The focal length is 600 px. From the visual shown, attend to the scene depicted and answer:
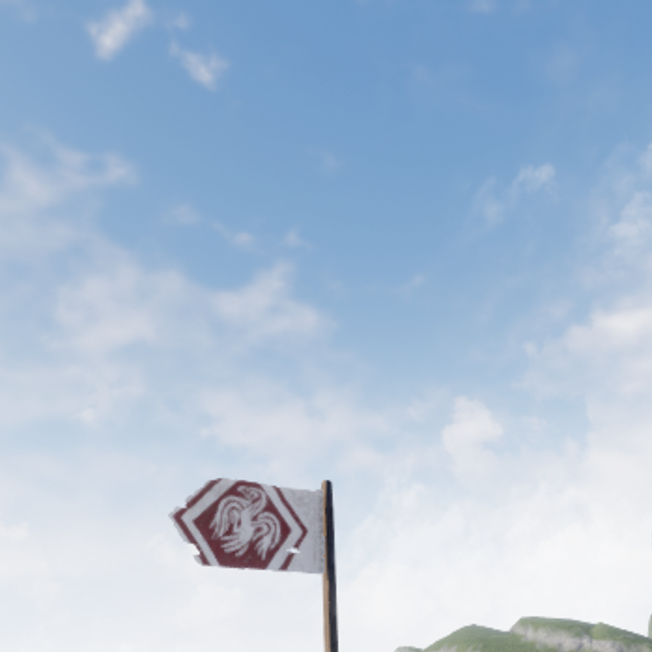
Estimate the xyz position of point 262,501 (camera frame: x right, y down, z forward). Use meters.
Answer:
(-1.10, 3.41, 10.85)

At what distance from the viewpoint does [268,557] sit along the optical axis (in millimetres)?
10420

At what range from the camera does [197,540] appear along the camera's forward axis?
9.96 metres

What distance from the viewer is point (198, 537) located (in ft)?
32.8

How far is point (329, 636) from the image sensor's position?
10.2 metres

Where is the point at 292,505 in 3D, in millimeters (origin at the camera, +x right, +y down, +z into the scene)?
(-580, 3567, 11115)

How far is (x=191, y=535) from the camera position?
32.6 feet

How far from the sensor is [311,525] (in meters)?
11.1

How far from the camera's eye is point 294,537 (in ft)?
35.6

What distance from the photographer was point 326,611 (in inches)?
413

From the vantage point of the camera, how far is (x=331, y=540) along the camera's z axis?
1108 centimetres
